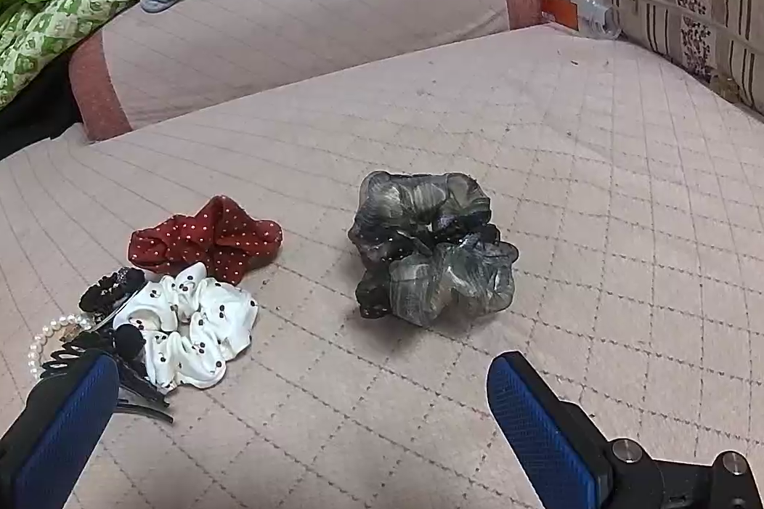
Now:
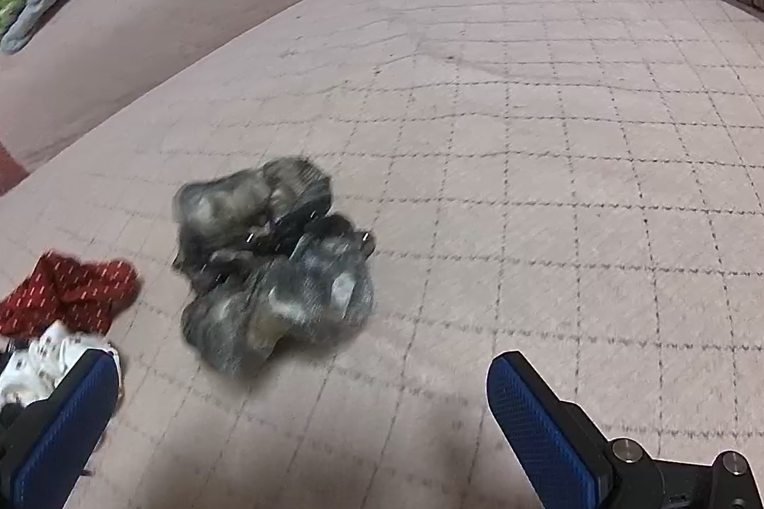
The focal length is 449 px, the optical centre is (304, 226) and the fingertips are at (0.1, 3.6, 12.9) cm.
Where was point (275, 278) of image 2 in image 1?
[452, 260]
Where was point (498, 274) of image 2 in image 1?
[596, 300]
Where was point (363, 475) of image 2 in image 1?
[488, 426]
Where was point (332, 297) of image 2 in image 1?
[492, 284]
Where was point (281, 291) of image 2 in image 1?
[458, 270]
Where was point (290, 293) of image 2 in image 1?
[466, 272]
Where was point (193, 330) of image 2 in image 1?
[357, 290]
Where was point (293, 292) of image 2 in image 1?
[468, 272]
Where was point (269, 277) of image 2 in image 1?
[448, 258]
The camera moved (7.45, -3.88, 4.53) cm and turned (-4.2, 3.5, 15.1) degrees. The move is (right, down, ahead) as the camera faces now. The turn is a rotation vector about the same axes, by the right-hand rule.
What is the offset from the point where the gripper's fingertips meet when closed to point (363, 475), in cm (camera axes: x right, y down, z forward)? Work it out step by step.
In image 1: (488, 426)
Lens distortion: significant, but it mostly cancels in the depth
With the camera's turn undone = (488, 426) rotated by (4.2, -3.5, -15.1) degrees = (492, 336)
Parallax in y = 336 - 475 = -139 px
Pixels from centre = 336 - 226 = 110 px
Depth = (focal length * move down - pixels from centre * move ahead) / parallax = (449 * (-3.88) - 110 * 4.53) / (-139) = (-1742.12 - 498.3) / (-139) = -2240.42 / (-139) = 16.1 cm
Right of the camera ≈ 2.4 cm
Down from the camera ≈ 10.1 cm
From the fingertips = (right, down, depth) - fingertips = (2.4, 10.1, 16.1) - (0.1, 3.6, 12.9) = (2.3, 6.5, 3.2) cm
Would the fingertips close on that exact spot? no
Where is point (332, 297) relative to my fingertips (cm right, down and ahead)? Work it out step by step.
In image 1: (492, 284)
Lens distortion: too large to triangulate
Estimated depth ≈ 17.4 cm
Right of the camera = (x - centre x) * depth / focal length = (332 - 304) * 17.4 / 449 = 1.1 cm
Down from the camera = (y - centre y) * depth / focal length = (297 - 226) * 17.4 / 449 = 2.8 cm
From the fingertips = (right, down, depth) - fingertips = (1.1, 2.8, 17.4) - (0.1, 3.6, 12.9) = (1.0, -0.8, 4.5) cm
Would the fingertips close on that exact spot? no
